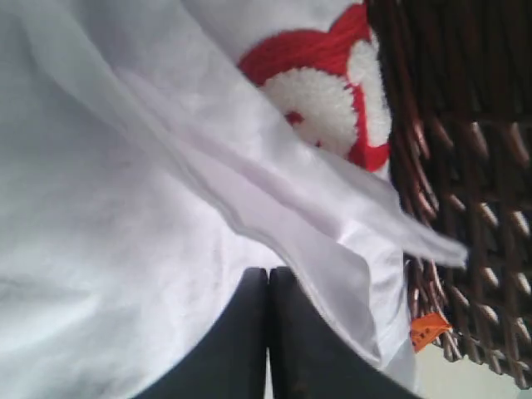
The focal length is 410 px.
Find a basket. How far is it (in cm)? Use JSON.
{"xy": [474, 166], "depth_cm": 18.2}
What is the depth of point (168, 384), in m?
0.064
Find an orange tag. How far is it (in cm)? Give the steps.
Position in the image: (428, 330)
Opposite edges: (411, 339), (444, 316)
Size in the image = sqrt((444 - 411)^2 + (339 - 316)^2) = 40 px
True size: about 2.4 cm
Depth = focal length * true size / size in the image = 410 * 2.4 / 40 = 24.6 cm
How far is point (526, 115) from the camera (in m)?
0.152
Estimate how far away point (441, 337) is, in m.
0.289
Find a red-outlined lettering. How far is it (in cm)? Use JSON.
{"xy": [324, 92], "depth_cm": 15.7}
